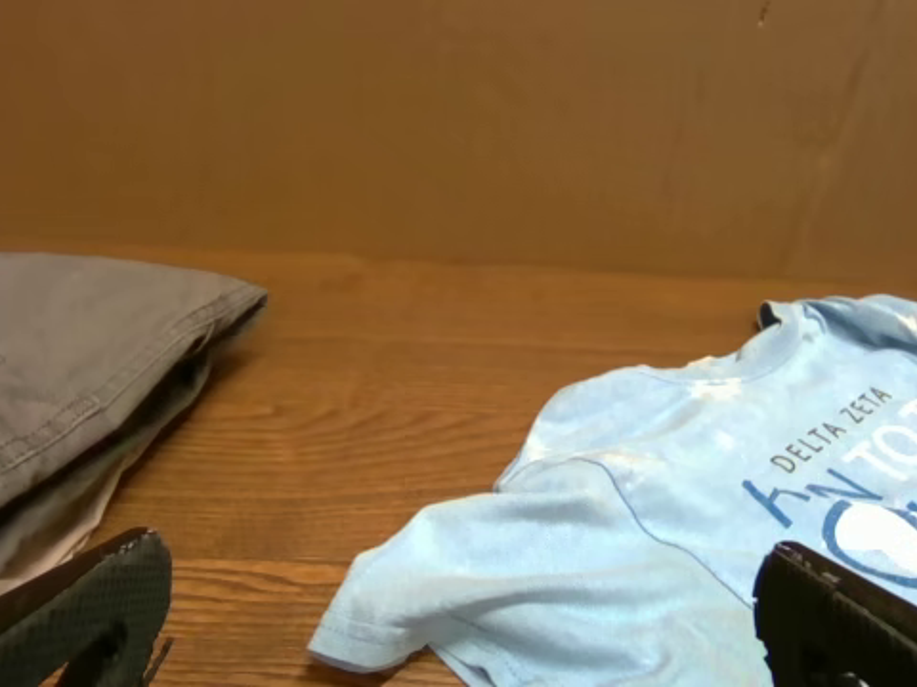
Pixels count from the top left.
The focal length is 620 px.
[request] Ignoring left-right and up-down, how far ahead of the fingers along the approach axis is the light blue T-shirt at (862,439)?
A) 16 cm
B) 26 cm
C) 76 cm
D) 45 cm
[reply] B
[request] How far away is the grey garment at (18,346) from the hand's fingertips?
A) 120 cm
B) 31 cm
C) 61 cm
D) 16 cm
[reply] B
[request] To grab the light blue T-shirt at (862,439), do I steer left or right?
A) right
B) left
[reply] A
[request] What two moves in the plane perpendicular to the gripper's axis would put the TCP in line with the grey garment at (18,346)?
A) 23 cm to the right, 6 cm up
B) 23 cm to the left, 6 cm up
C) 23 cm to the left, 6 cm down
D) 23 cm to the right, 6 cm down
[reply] C
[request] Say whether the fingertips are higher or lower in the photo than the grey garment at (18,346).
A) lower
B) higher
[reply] A
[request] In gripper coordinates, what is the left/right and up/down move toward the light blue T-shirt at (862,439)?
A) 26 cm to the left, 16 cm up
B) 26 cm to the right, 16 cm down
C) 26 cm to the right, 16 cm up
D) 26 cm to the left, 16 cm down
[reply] B
